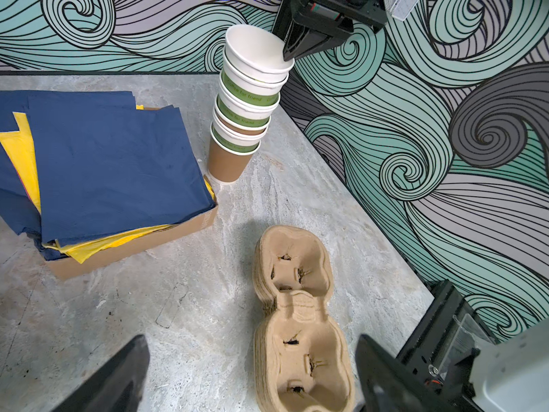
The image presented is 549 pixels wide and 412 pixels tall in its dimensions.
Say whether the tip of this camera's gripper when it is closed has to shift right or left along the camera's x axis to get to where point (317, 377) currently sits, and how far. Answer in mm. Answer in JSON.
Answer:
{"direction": "right", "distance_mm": 61}

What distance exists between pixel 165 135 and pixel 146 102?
0.160 meters

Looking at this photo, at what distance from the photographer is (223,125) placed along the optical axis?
13.21 inches

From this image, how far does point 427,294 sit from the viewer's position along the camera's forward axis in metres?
0.509

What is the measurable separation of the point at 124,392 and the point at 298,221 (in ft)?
1.335

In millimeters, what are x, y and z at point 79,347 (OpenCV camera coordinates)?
(-215, 145, 229)

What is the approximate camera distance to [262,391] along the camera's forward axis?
0.756 feet

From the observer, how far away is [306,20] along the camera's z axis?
0.221 metres

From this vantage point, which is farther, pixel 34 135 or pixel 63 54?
pixel 63 54

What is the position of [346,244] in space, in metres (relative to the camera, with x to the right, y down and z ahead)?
(0.143, 0.074, 0.485)

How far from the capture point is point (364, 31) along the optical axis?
547mm

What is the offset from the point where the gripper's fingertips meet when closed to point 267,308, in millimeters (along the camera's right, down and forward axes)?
(0, 71, 203)

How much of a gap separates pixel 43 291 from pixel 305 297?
310mm

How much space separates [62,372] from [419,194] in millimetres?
674

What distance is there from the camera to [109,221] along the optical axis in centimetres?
26.2

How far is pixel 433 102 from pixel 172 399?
636 millimetres

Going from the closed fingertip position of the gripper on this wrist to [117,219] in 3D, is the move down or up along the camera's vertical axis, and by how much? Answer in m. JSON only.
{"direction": "up", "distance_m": 0.037}

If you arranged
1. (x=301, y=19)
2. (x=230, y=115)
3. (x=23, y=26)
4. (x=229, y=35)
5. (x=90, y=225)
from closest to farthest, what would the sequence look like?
(x=301, y=19), (x=90, y=225), (x=229, y=35), (x=230, y=115), (x=23, y=26)

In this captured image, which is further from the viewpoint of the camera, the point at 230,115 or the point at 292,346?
the point at 230,115

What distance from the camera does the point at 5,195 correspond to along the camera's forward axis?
228 millimetres

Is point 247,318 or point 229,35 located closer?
point 229,35

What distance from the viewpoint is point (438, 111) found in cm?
49.8

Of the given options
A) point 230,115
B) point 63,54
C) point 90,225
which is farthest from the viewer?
point 63,54

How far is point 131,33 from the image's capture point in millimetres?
473

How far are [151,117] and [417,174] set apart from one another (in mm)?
558

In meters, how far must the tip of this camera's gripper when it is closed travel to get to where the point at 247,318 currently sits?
0.253

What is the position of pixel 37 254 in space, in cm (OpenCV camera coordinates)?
(-29.1, 5.5, 25.4)
